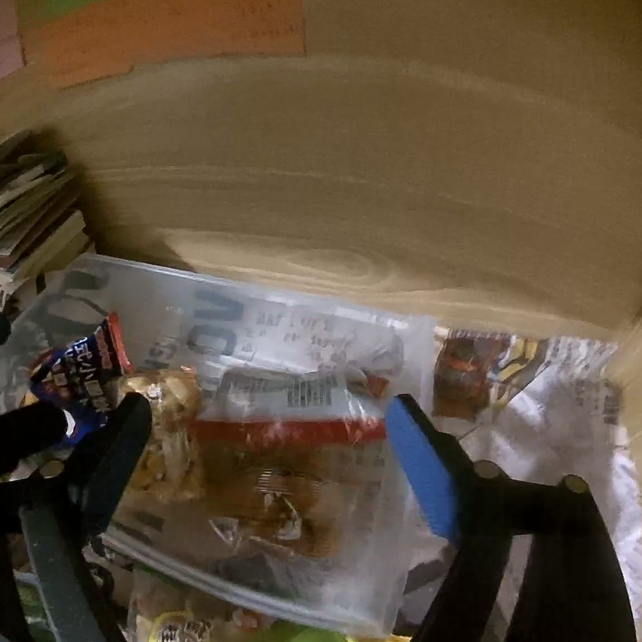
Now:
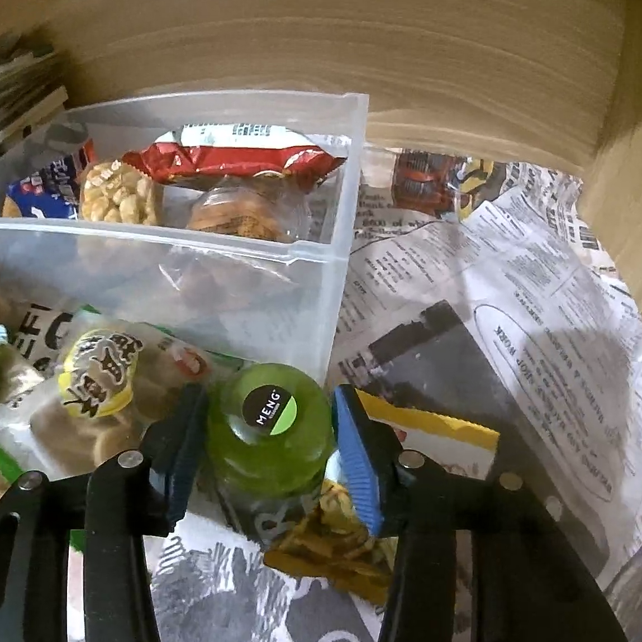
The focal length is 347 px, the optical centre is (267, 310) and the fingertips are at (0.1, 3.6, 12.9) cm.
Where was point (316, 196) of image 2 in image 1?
[372, 473]
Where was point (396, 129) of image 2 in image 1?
[448, 307]
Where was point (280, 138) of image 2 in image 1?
[341, 408]
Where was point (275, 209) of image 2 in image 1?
[330, 487]
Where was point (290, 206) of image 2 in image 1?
[346, 485]
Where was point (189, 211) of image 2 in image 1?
[239, 476]
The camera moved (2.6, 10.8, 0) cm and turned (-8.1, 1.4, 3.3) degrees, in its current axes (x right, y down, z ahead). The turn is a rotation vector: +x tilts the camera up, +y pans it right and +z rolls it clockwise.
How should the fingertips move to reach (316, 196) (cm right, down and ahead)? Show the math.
Same point in image 1: (372, 473)
Lens distortion: too large to triangulate
Depth by eye: about 17.0 cm
Right of the camera: about 2.5 cm
Down from the camera: about -5.9 cm
Offset = (right, down, depth) - fingertips = (2.5, -5.9, 17.0) - (0.1, 3.6, 12.9) = (2.4, -9.5, 4.1) cm
Would closing now pinch that exact spot? no
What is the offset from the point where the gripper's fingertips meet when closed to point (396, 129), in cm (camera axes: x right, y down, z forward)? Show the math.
Same point in image 1: (448, 307)
Lens distortion: too large to triangulate
Depth by eye: about 25.0 cm
Right of the camera: about 10.9 cm
Down from the camera: about -15.3 cm
Offset = (right, down, depth) - fingertips = (10.9, -15.3, 25.0) - (0.1, 3.6, 12.9) = (10.8, -18.9, 12.1) cm
Would closing now pinch that exact spot? no
